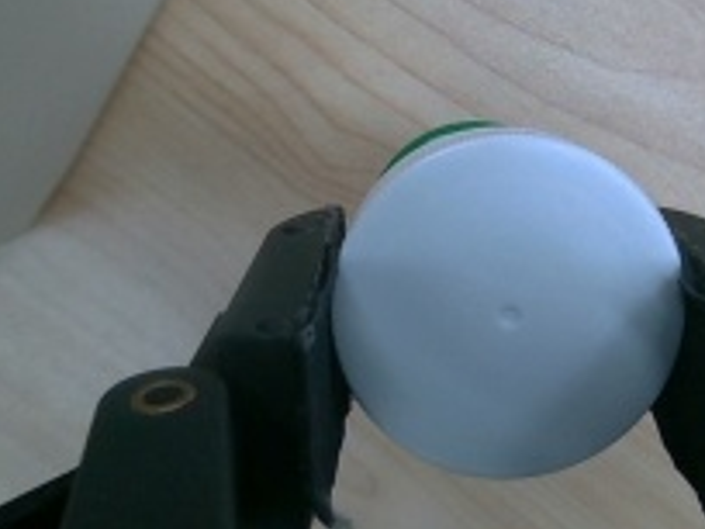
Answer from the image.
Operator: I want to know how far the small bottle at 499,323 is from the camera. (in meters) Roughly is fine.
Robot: About 0.09 metres.
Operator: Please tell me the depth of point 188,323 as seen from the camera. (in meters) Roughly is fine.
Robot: About 0.18 metres.
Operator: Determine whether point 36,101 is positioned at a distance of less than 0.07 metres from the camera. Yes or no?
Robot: No.
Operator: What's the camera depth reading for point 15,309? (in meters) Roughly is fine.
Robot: About 0.18 metres.
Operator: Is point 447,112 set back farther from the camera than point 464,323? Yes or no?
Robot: Yes.
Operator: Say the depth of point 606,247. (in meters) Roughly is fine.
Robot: About 0.08 metres.
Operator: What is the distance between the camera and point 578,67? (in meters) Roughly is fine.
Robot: About 0.16 metres.
